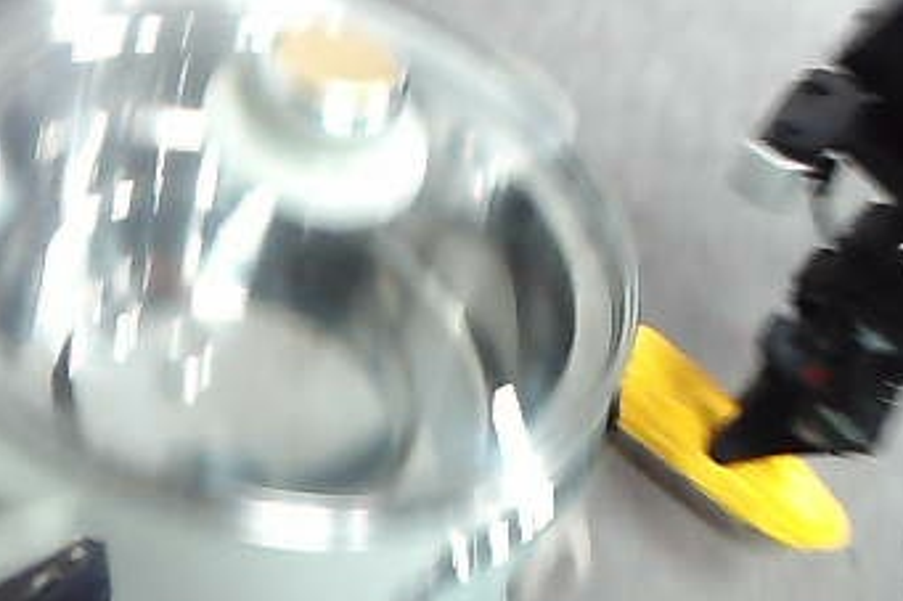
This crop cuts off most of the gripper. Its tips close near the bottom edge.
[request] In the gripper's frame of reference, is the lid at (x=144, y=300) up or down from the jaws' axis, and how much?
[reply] The gripper should go 0.088m down.
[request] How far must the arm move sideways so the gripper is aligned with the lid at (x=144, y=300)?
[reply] From here, 0.150m to the left.
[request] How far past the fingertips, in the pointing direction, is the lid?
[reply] Around 0.347m forward.
